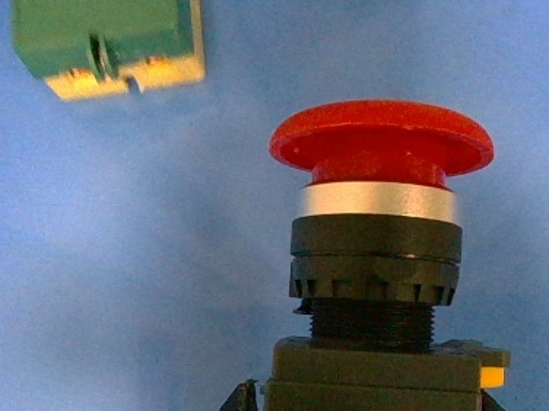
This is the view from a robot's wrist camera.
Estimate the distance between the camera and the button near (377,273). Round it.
3 inches.
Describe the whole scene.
A push button with a red mushroom-shaped top, a silver ring and a black body is on the right, over a plain blue surface. Part of a green object with a pale yellowish edge shows at the top left. Dark parts are just visible at the bottom edge of the photo.
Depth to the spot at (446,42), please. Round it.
7 inches.
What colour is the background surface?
The background surface is blue.
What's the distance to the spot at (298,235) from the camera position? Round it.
4 inches.
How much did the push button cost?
I can't tell what the push button cost from the photo.
